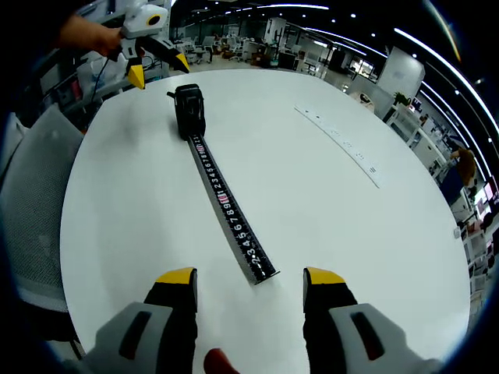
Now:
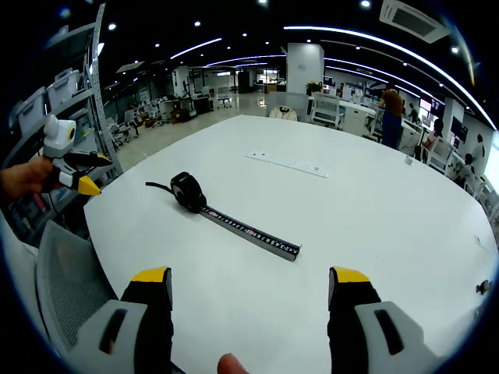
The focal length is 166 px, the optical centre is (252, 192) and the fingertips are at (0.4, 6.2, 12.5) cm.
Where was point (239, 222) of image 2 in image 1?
[222, 176]
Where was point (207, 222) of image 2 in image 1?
[188, 156]
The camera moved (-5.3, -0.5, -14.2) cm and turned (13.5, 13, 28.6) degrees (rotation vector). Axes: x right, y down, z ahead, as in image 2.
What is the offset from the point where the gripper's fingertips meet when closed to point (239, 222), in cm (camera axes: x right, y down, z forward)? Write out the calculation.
Match in image 1: (222, 176)
Lens distortion: small
With the camera's turn undone = (222, 176) rotated by (-13.5, -13, -28.6) degrees = (187, 242)
Disparity in x = 187 - 239 = -52 px
Pixels from centre = 187 - 252 = -65 px
Depth = (focal length · move right - pixels from centre · move ahead) / disparity = (166 · (-5.3) - (-65) · (-14.2)) / (-52) = (-879.8 - 923) / (-52) = -1802.8 / (-52) = 34.7 cm
Right of the camera ≈ -2.6 cm
Down from the camera ≈ 6.4 cm
Offset = (right, down, depth) - fingertips = (-2.6, 6.4, 34.7) - (0.4, 6.2, 12.5) = (-3.0, 0.2, 22.2) cm
Between the fingers? no
